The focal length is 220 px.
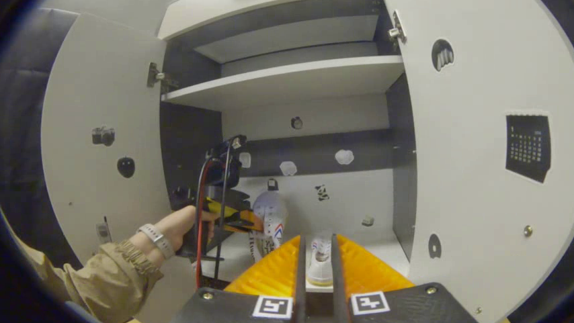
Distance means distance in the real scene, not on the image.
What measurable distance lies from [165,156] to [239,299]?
435 mm

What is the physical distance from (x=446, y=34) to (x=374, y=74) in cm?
22.7

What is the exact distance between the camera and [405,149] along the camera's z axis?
38.2cm

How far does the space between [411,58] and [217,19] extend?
37.9cm

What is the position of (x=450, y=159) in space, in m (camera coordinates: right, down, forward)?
(0.163, 0.001, 0.171)

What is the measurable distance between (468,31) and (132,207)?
0.520 meters

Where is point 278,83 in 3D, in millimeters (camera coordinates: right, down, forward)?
(-19, -169, 389)

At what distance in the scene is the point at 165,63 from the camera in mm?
393

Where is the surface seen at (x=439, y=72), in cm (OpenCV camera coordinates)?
(15.3, -10.3, 16.1)

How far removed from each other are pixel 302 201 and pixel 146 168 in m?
0.420

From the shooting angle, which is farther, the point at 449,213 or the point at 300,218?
the point at 300,218

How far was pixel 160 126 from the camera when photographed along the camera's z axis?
405 millimetres

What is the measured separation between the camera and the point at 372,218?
55.1 centimetres

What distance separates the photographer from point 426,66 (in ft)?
0.614

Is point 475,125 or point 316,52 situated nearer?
point 475,125

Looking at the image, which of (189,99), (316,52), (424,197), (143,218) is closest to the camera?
(424,197)

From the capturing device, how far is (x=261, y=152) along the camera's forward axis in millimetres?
630

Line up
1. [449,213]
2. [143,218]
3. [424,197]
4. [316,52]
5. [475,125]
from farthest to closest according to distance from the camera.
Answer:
[316,52], [143,218], [424,197], [449,213], [475,125]

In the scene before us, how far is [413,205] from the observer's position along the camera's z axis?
0.345 meters

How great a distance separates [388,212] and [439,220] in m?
0.360

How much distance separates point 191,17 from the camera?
0.345 metres

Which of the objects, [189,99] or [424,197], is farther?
[189,99]

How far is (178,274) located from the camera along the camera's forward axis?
0.375m
